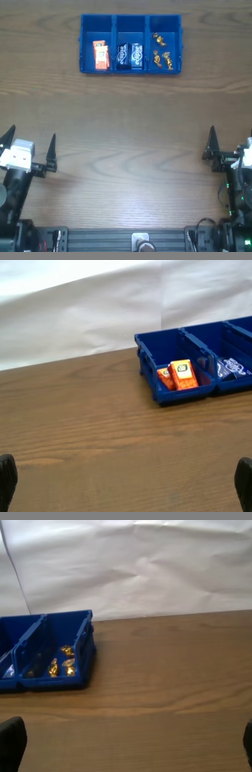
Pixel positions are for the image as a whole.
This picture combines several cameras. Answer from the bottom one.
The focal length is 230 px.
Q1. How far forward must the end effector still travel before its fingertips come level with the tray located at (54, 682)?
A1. 21.7 cm

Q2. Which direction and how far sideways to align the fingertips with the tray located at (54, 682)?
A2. left by 13.4 cm

